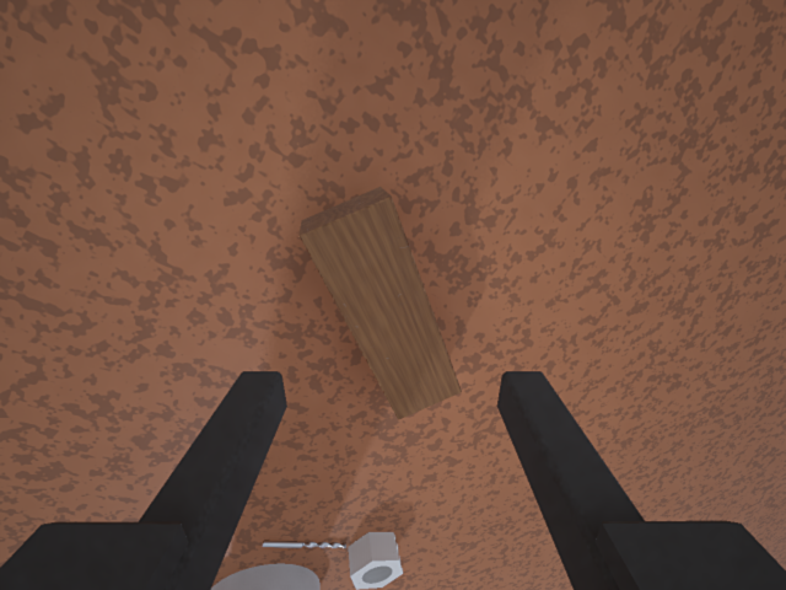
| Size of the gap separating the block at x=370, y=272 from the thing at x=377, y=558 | 149 millimeters |
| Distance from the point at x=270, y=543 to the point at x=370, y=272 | 232 millimeters |
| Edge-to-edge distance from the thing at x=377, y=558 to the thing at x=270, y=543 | 5 millimeters |
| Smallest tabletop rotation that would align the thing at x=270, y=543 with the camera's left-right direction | 25° |
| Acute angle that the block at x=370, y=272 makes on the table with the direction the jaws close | 70° |
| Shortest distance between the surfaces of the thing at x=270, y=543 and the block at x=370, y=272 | 155 millimeters |
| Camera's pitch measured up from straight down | 29° |
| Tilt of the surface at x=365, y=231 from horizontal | 0° |
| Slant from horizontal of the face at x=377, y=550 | 90° |
